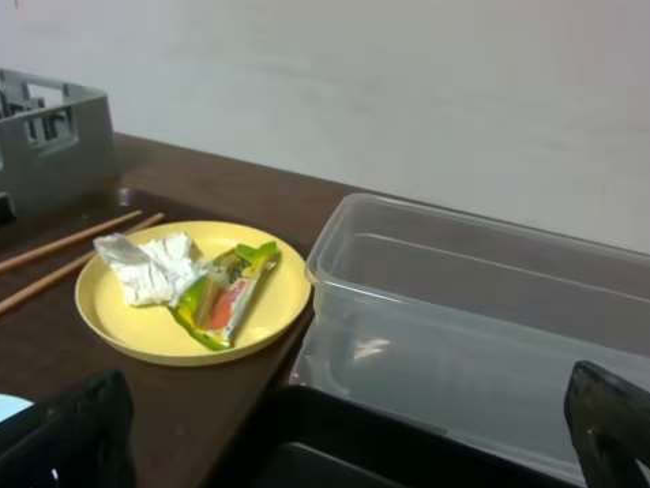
The depth of the surface at (558,325) is 36.1 cm.
The surface at (413,390) lies at roughly 27.8 cm from the camera.
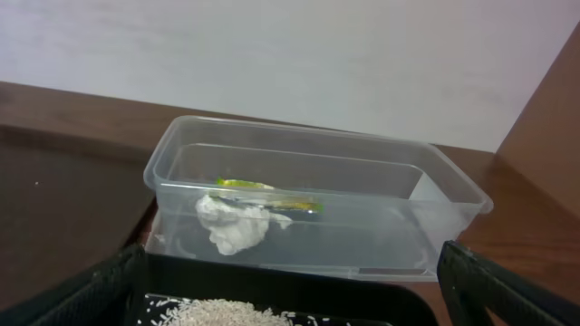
The depth of the surface at (226,33) is 53.2 cm.
The surface at (391,235) lies at roughly 28.6 cm from the camera.
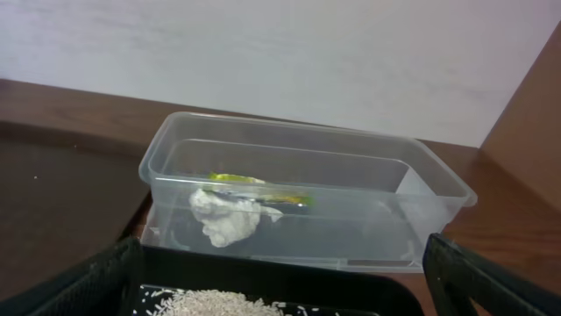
The depth of the surface at (235,98) is 59.8 cm.
The surface at (60,35) lies at roughly 52.5 cm from the camera.
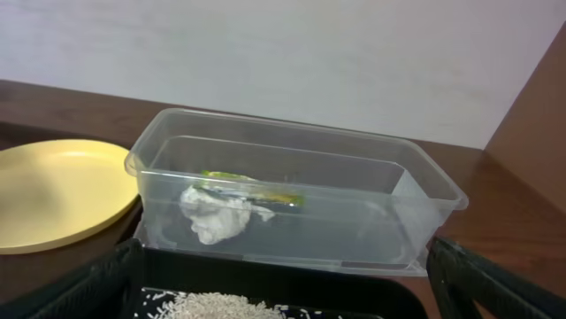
The depth of the surface at (333,281) is 24.9 cm.
The surface at (523,151) lies at roughly 57.7 cm from the camera.
